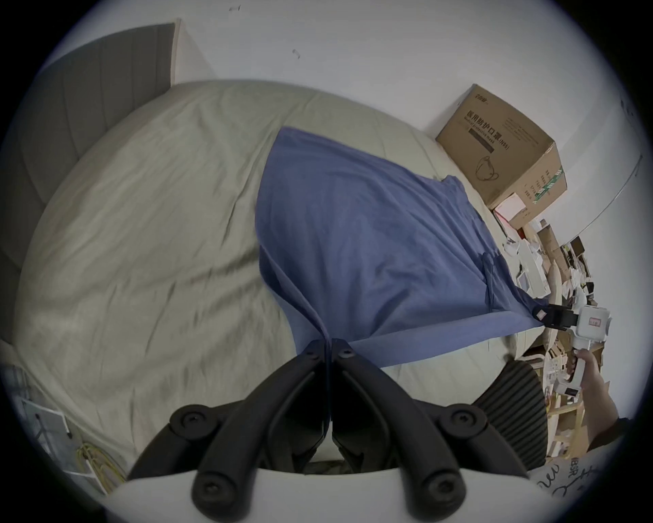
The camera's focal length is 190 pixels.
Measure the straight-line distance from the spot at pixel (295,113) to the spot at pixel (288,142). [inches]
8.3 in
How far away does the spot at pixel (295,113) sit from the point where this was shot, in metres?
0.435 m
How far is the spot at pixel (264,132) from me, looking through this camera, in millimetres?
338 mm
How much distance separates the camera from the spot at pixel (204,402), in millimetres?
121 mm
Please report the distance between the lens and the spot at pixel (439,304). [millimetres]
264 mm
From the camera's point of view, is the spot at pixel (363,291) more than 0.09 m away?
yes
